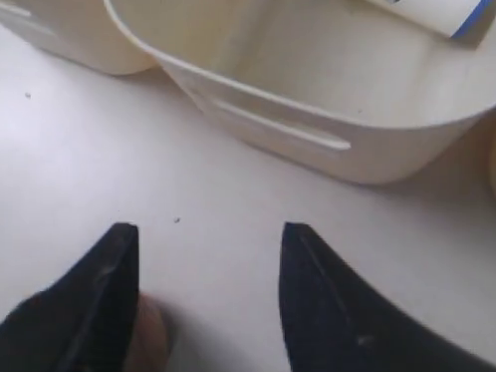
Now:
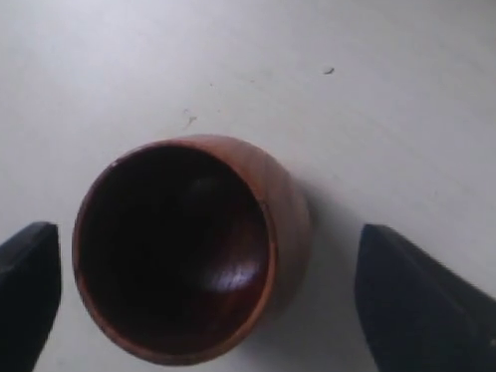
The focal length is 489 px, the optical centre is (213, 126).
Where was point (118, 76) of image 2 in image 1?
[27, 247]
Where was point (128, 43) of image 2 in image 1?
[35, 221]
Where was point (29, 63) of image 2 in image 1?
out of view
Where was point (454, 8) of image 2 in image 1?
[246, 176]
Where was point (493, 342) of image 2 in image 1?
on the gripper
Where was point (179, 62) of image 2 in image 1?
[73, 231]
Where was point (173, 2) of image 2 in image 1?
[67, 188]
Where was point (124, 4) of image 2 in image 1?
[31, 193]
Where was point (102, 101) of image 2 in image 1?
[15, 268]
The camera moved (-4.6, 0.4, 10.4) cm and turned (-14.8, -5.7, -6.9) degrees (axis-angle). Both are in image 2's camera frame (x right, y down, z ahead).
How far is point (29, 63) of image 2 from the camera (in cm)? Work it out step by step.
Same point in image 1: out of view, so can't triangulate
Estimated depth: about 26.4 cm
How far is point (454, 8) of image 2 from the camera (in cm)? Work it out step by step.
Same point in image 1: (246, 176)
Lens distortion: small
Without the rotation = (246, 176) rotated by (14.8, 5.7, 6.9) degrees = (297, 56)
Parallax in x = 297 - 454 = -157 px
Pixels from centre = 297 - 213 = 84 px
Depth = (focal length * move right - pixels from centre * move ahead) / parallax = (489 * (-4.6) - 84 * 10.4) / (-157) = (-2249.4 - 873.6) / (-157) = -3123 / (-157) = 19.9 cm
